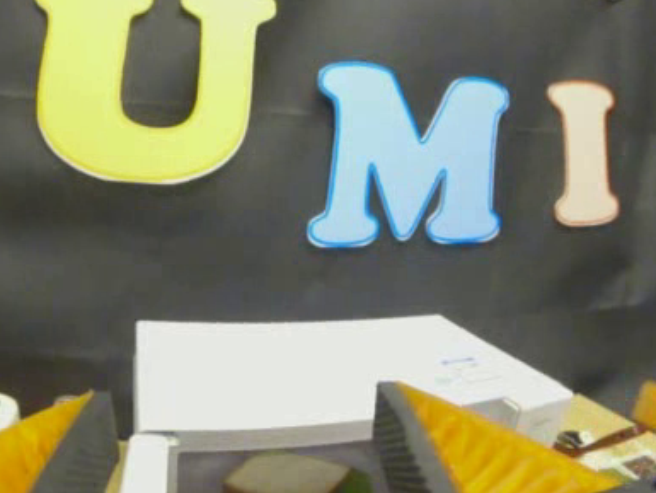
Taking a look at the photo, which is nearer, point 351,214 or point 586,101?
point 351,214

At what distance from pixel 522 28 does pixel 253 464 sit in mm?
951

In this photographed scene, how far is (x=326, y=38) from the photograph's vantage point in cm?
79.2

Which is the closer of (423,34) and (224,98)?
(224,98)

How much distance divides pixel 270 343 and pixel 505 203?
541 millimetres

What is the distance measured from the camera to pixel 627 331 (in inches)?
39.99

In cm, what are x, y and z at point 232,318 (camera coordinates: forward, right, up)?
(79.3, -13.7, -12.3)

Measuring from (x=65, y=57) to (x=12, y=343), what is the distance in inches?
18.17

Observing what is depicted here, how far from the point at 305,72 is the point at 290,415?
1.872 feet

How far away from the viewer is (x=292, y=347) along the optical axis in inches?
24.51

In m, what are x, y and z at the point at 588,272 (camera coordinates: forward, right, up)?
(1.001, 0.519, -0.077)

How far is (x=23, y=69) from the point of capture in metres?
0.61

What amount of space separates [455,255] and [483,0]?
1.728 feet

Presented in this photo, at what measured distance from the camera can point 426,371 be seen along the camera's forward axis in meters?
0.58

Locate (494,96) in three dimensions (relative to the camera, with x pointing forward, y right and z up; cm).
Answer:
(91.6, 30.8, 29.2)

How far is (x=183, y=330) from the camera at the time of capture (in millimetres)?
636

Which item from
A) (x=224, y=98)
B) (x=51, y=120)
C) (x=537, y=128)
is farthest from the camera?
(x=537, y=128)

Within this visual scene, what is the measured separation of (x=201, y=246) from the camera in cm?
75.7

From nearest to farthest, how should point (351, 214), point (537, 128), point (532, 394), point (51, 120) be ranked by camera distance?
point (532, 394)
point (51, 120)
point (351, 214)
point (537, 128)

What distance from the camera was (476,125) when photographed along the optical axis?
908mm

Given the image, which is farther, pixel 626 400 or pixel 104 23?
pixel 626 400

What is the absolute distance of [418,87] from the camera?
862mm

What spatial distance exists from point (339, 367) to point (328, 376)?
0.03 meters
